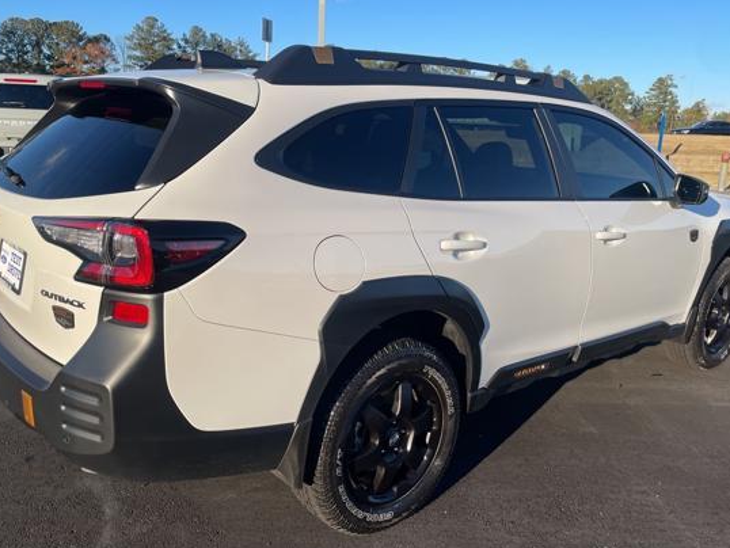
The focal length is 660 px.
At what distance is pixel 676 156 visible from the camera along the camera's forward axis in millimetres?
27568

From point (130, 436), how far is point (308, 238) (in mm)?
852

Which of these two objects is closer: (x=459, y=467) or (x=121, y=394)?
(x=121, y=394)

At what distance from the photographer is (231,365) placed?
7.00 feet

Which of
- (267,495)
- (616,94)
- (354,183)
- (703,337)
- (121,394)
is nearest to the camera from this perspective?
(121,394)

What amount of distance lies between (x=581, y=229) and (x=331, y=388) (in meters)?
1.61

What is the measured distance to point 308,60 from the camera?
2542 millimetres

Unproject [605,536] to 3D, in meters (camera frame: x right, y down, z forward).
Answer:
(1.01, 1.10, 2.82)

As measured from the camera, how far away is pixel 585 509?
3.01 m

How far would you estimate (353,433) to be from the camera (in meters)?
2.59

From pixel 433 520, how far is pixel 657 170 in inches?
99.3

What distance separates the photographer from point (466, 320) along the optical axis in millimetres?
2784

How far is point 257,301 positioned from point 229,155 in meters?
0.50

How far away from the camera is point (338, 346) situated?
235 centimetres

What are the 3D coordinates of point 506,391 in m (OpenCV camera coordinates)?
(0.68, 0.56, 3.21)

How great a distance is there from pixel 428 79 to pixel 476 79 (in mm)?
436

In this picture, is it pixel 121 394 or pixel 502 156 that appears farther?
pixel 502 156

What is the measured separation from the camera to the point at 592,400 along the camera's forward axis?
4169 mm

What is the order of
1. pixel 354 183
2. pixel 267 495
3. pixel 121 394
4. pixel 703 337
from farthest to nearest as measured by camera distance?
pixel 703 337 → pixel 267 495 → pixel 354 183 → pixel 121 394

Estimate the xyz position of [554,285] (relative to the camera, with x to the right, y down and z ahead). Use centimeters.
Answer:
(91, 5, 320)

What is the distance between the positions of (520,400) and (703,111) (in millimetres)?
75062

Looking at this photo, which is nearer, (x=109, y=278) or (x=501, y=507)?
(x=109, y=278)

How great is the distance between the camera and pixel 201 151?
2151 mm
